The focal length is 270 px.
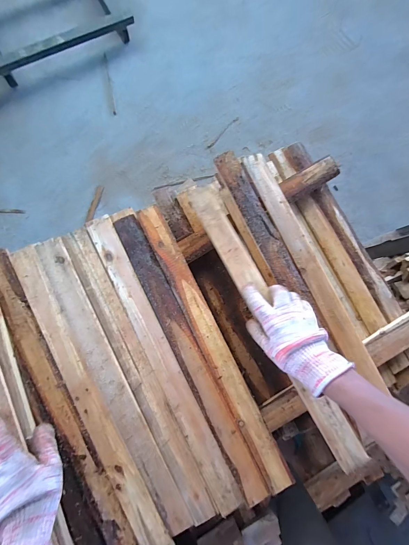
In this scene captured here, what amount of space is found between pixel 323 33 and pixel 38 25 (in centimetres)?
169.6

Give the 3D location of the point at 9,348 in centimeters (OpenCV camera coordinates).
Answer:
(-29.1, 11.3, 40.5)

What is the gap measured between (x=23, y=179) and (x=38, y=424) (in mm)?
1402

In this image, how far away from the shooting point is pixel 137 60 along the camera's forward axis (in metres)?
1.583

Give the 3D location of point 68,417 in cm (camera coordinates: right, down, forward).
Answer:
(-20.5, 21.9, 41.0)

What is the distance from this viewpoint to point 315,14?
1.714 metres

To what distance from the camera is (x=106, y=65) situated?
1534 millimetres

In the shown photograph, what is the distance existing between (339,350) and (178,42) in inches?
76.94

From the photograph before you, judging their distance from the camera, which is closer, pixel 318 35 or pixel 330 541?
pixel 330 541

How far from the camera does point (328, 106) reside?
5.458 ft

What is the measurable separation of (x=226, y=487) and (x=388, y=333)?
1.253ft

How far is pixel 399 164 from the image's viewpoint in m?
1.690

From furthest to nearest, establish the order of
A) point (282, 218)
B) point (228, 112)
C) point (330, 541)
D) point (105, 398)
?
point (228, 112) > point (330, 541) > point (282, 218) > point (105, 398)

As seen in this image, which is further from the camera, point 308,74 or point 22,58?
point 308,74

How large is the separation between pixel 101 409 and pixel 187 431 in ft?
0.450

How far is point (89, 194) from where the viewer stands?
145.9 cm

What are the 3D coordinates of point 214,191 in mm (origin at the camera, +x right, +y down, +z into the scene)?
(19, -160, 535)

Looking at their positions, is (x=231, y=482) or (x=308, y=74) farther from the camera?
(x=308, y=74)

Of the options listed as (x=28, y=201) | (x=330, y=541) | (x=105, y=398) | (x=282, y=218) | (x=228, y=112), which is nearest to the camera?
(x=105, y=398)

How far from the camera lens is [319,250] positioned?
0.543 meters

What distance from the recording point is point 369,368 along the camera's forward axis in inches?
18.48

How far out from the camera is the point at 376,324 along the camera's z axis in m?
0.527

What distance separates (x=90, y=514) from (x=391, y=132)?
88.02 inches
